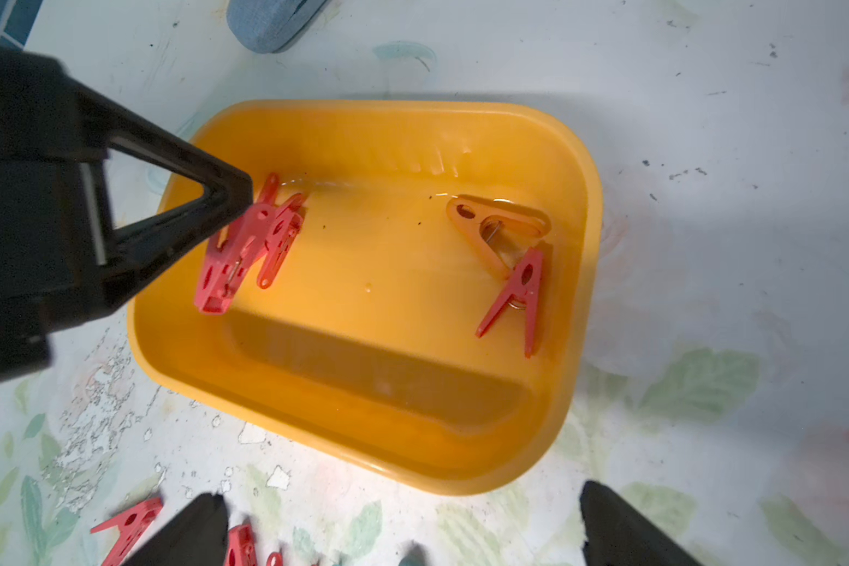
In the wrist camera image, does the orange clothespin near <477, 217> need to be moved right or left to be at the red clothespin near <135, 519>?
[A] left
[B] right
A
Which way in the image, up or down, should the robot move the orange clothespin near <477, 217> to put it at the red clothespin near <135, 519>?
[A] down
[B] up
A
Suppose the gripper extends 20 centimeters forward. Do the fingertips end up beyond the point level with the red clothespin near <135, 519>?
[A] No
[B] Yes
B
